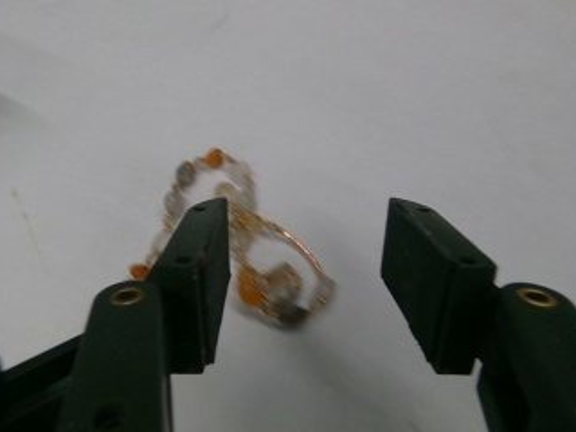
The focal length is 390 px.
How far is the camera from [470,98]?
0.21 metres

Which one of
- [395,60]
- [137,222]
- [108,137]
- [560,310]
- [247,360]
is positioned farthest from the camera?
[395,60]

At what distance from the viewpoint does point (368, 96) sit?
20.4 centimetres

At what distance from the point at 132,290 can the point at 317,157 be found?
4.88 inches

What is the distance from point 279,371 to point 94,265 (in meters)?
0.08

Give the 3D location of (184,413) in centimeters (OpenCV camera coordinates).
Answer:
(-3.2, 6.1, 11.9)

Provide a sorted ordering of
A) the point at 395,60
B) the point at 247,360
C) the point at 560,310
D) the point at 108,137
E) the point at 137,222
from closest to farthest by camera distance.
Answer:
the point at 560,310
the point at 247,360
the point at 137,222
the point at 108,137
the point at 395,60

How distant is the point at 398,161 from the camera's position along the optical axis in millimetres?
180

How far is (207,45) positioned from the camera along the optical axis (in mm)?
221

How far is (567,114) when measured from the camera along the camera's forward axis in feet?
0.67

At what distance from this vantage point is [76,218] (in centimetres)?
15.4

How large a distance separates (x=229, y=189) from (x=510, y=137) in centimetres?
13.8

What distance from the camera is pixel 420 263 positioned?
8.5cm

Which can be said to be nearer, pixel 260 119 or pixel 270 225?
pixel 270 225

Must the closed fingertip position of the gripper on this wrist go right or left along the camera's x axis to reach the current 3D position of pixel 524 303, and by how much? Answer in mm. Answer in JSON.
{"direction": "right", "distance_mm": 35}

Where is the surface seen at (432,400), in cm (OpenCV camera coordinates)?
(4.6, 5.9, 12.6)

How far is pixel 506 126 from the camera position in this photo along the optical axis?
197mm

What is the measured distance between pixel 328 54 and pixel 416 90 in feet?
0.17

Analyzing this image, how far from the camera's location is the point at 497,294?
0.238 ft

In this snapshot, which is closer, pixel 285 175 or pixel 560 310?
pixel 560 310

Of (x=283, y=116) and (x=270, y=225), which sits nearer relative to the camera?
(x=270, y=225)

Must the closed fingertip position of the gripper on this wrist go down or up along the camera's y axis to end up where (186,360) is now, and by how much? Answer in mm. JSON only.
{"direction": "down", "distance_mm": 22}

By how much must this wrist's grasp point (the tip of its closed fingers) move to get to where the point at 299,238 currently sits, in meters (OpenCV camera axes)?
(0.000, 0.002, 0.043)

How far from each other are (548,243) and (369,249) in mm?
73

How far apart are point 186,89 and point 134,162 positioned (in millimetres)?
53

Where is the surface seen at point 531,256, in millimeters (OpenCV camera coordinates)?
(96, 16, 157)

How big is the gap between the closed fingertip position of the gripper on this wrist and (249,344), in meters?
0.04
